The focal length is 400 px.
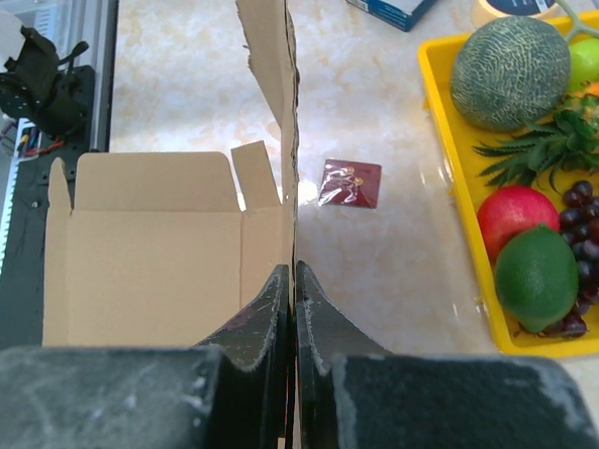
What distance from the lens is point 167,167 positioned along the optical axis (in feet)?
1.26

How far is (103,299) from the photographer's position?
398 millimetres

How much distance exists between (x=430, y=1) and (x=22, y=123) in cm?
62.7

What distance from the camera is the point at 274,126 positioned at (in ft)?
1.75

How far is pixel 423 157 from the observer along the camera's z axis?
490 mm

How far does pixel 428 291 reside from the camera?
435 mm

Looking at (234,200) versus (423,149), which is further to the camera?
(423,149)

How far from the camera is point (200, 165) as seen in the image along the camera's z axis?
1.240ft

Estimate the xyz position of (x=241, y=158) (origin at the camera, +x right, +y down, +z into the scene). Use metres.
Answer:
(-0.052, -0.059, 0.358)

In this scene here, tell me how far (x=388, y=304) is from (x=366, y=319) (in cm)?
3.0

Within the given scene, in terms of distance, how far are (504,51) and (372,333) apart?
0.32 m

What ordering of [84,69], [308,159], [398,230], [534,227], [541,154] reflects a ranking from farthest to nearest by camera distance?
[84,69] > [308,159] > [398,230] > [541,154] > [534,227]

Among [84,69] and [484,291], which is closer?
[484,291]

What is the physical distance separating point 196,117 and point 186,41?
14.6 cm

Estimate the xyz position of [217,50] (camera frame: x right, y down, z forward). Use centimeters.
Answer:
(-12.4, -26.3, 59.6)

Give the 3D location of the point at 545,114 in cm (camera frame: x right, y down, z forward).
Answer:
(26.7, -11.9, 42.0)

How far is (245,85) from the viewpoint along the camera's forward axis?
1.856 ft

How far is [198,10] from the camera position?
0.63m

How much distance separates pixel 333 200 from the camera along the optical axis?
48.5cm

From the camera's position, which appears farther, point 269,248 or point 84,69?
point 84,69

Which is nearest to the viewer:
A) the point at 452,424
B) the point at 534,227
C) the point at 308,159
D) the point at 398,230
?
the point at 452,424

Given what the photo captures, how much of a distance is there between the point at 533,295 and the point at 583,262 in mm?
83

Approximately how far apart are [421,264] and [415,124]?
186 millimetres
